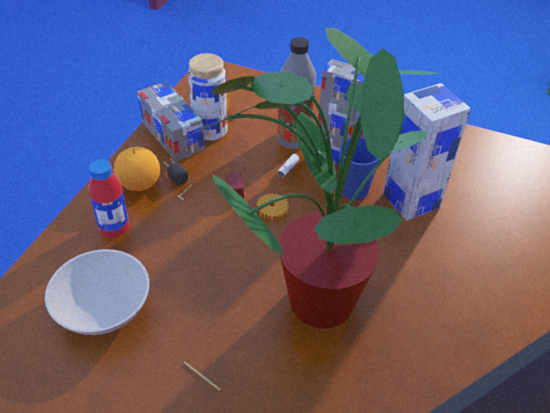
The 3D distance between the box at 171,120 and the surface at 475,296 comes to 0.56 m.
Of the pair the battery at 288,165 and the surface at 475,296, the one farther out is the battery at 288,165.
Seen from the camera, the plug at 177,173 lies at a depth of 1.02 m.
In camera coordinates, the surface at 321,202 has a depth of 1.02 m.
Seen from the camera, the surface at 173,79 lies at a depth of 2.62 m.
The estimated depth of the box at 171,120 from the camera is 1.05 m.
